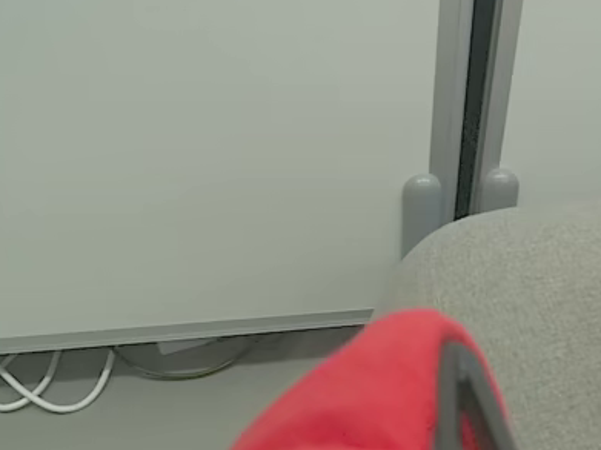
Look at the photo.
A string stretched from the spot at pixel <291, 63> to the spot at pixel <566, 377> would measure 43.7 cm.
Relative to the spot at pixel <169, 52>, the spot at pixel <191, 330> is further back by 15.1 cm.
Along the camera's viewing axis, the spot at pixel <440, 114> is 71.4 cm out.
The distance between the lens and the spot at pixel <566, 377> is 31.6 cm.
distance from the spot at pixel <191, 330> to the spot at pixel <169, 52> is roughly 29.5 cm
